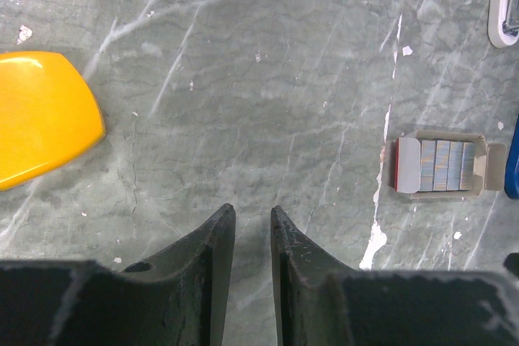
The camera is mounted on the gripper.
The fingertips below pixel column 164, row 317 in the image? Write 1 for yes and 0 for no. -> 0.
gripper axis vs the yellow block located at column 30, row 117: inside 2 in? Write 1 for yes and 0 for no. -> 0
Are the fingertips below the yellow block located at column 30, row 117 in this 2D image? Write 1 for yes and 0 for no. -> 1.
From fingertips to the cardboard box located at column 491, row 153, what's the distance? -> About 19.2 cm straight-line.
